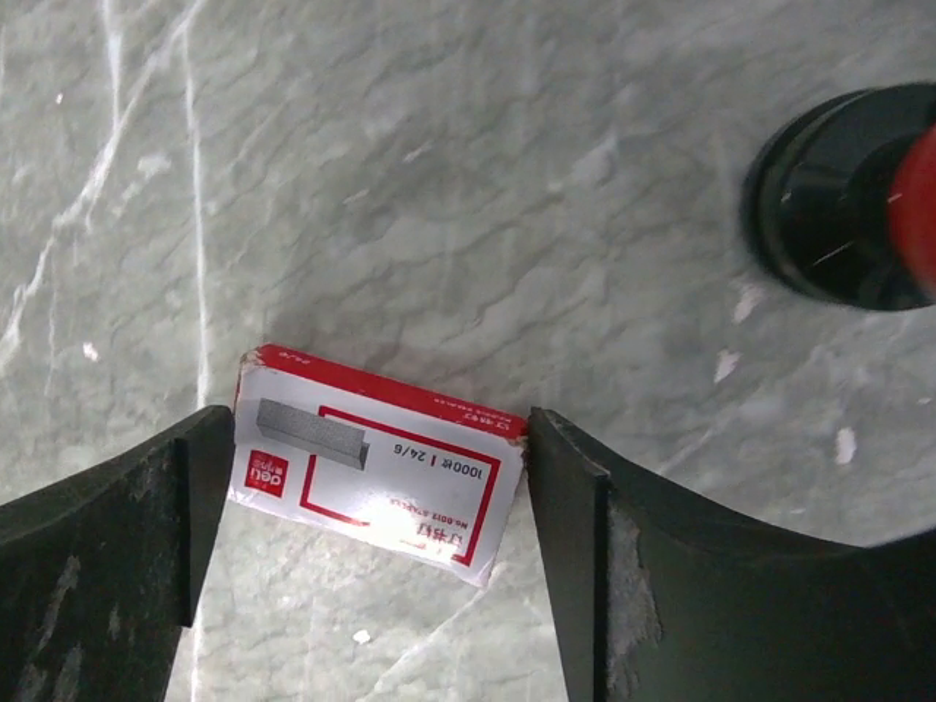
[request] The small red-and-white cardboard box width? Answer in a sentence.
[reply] That'd be about 3.9 cm.
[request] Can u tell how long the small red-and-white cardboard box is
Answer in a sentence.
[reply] I'd put the small red-and-white cardboard box at 6.8 cm.
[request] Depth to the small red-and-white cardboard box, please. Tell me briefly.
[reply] Roughly 15.0 cm.
